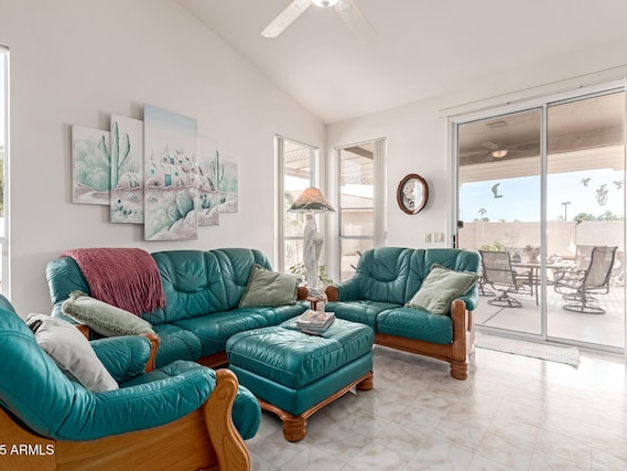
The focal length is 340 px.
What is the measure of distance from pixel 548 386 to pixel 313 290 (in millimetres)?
1901

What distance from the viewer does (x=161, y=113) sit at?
10.6ft

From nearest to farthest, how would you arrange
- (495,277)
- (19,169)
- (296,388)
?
(296,388)
(19,169)
(495,277)

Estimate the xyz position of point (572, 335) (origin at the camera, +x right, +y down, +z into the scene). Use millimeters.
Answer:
(2616, 1013, 3323)

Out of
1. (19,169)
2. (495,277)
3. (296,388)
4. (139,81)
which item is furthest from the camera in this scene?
(495,277)

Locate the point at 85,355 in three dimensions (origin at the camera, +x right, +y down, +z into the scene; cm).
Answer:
(-77, 41, 119)

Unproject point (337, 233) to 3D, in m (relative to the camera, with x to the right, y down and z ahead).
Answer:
(0.37, -0.03, 5.14)

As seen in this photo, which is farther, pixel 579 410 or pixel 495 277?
pixel 495 277

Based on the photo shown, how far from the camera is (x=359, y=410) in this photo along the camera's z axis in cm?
218

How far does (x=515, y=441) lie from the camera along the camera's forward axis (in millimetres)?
1823

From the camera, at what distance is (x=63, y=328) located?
1307mm

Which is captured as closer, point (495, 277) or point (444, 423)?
point (444, 423)

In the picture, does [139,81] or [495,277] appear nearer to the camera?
[139,81]

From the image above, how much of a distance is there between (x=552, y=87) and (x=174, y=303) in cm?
410

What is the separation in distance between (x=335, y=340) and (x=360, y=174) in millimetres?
3258

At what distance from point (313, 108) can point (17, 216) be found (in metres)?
3.57

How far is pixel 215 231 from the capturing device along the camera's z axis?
12.4 ft

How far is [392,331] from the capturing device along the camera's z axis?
9.43ft

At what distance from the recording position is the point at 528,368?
9.13ft

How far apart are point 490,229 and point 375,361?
2073 mm

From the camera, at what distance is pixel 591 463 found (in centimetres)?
164

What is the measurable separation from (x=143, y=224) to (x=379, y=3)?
287cm

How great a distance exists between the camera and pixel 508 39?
309cm
